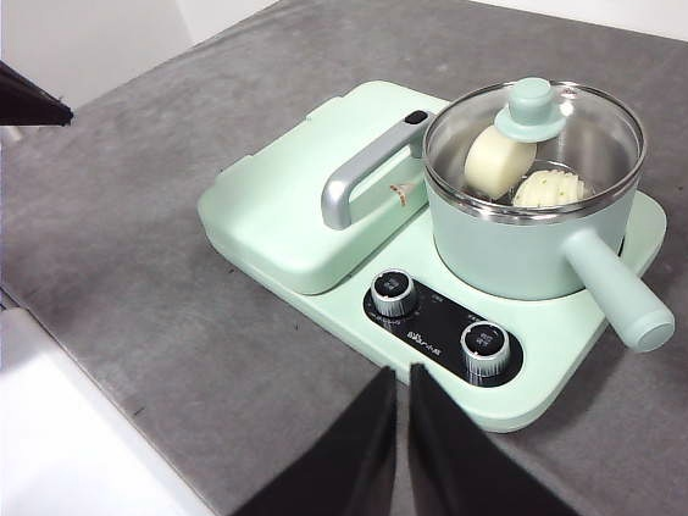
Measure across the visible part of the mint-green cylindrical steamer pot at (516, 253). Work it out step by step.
True size ≈ 14.2 cm
Edges: (434, 238), (629, 208)
Size in the image = √((629 - 434)² + (238 - 208)²) = 197 px
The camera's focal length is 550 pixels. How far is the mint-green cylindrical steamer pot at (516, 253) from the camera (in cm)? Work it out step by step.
Depth = focal length · true size / size in the image = 550 · 14.2 / 197 = 39.6 cm
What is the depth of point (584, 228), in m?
0.360
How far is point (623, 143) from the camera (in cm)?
39.7
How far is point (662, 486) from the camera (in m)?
0.362
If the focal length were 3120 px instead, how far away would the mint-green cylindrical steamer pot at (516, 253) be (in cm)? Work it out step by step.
Depth = focal length · true size / size in the image = 3120 · 14.2 / 197 = 224.9 cm
